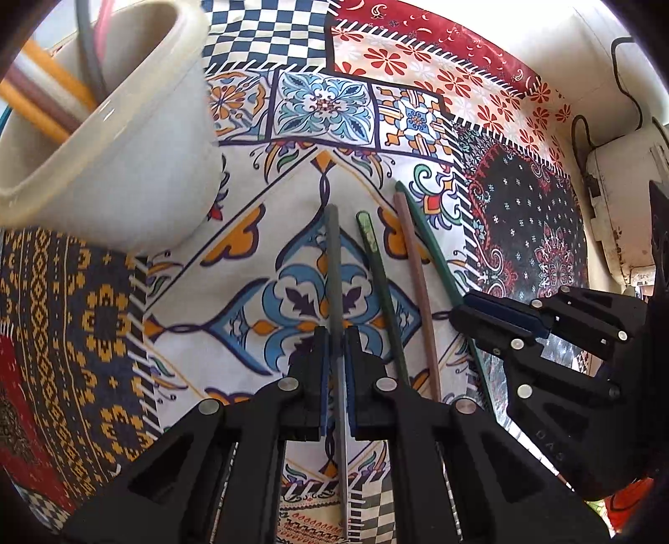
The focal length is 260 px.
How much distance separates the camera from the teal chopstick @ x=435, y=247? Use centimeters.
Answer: 15
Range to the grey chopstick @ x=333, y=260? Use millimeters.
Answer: 134
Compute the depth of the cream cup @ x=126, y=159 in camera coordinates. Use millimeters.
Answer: 44
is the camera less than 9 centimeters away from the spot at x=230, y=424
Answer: yes
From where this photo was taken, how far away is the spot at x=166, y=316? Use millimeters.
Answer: 110
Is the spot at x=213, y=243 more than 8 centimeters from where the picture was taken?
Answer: yes
